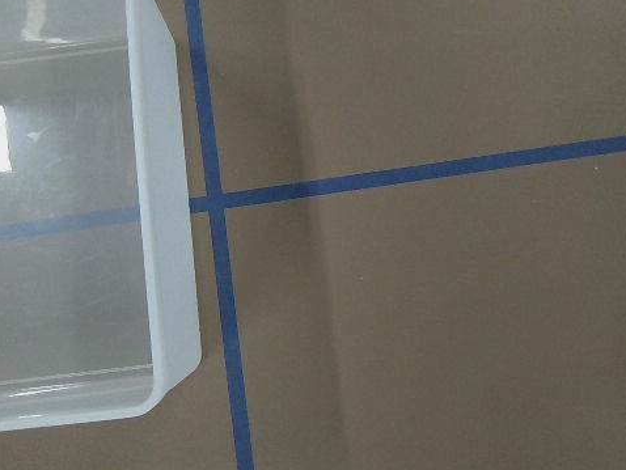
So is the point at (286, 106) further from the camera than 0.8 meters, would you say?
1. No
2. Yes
1
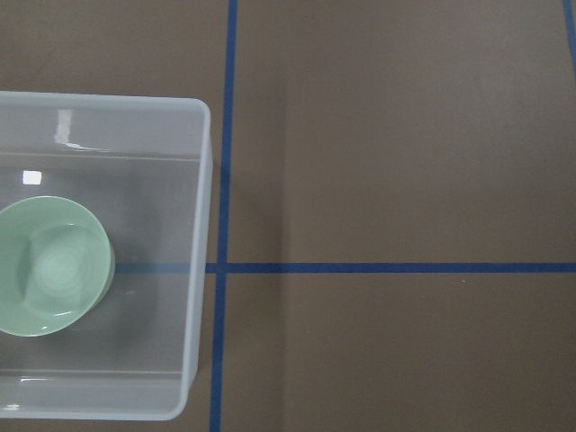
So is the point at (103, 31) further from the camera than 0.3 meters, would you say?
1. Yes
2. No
1
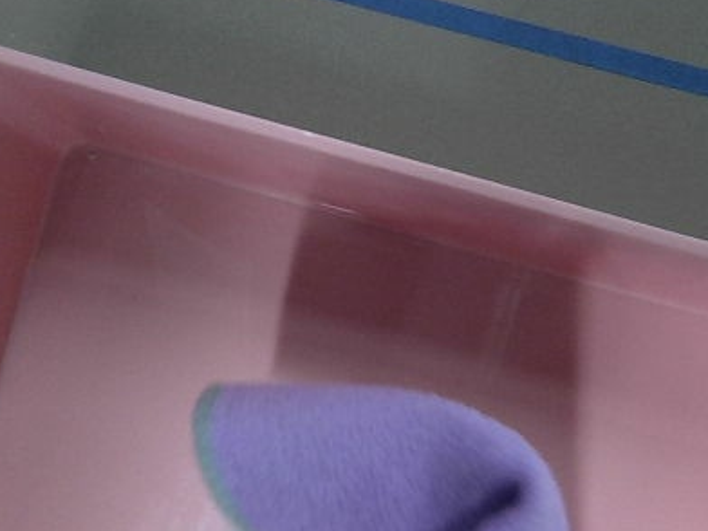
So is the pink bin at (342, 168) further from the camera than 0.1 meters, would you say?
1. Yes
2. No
1
